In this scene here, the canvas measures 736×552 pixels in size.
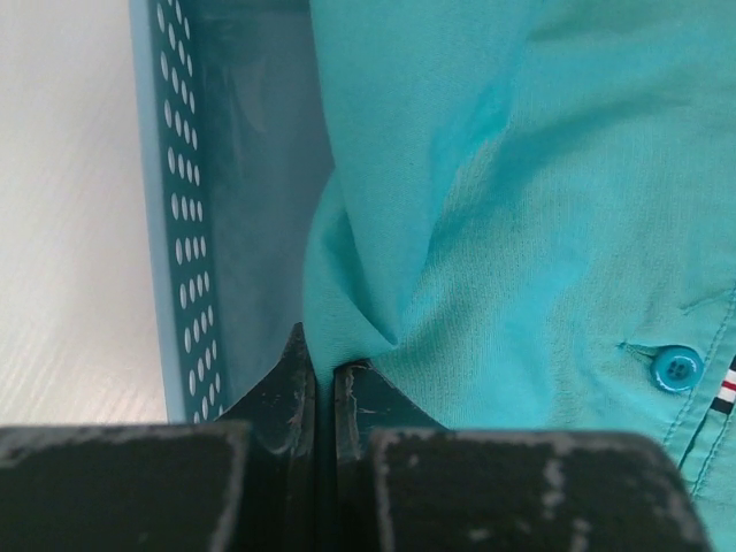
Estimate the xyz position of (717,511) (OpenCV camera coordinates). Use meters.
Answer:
(0.116, 0.079, 0.172)

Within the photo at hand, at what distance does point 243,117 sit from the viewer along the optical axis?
0.195 m

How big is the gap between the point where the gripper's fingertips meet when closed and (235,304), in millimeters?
64

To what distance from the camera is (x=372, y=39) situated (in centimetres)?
11.8

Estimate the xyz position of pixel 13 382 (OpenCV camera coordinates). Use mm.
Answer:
(-163, 49, 214)

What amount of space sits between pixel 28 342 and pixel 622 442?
24.9 centimetres

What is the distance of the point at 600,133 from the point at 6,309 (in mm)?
251

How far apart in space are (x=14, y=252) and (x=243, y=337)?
0.374 feet

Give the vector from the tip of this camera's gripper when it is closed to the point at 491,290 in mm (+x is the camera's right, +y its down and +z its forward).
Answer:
(50, -14, 9)

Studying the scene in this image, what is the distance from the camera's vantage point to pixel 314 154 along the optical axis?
19.6 centimetres

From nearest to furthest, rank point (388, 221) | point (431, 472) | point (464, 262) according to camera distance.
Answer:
point (431, 472), point (388, 221), point (464, 262)

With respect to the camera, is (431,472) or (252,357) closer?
(431,472)

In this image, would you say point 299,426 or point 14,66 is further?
point 14,66

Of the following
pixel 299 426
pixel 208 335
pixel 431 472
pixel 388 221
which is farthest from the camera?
pixel 208 335

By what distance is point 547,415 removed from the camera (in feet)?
0.540

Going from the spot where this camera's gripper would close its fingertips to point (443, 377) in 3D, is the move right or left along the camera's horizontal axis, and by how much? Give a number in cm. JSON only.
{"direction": "right", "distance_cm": 3.5}

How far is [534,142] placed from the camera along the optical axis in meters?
0.165

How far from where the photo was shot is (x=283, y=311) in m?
0.199

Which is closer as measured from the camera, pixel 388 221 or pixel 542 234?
pixel 388 221

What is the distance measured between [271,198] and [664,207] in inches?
5.48

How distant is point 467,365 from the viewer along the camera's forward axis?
0.507 feet

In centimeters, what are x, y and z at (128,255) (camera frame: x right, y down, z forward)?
(-11.1, -0.9, 22.0)

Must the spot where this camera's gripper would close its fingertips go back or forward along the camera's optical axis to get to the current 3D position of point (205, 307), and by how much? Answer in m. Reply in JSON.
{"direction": "forward", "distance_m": 0.032}

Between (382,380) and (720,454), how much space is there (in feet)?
0.458

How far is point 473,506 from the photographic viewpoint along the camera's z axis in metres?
0.032

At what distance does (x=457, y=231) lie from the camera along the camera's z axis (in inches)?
6.22

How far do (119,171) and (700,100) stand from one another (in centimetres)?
22.9
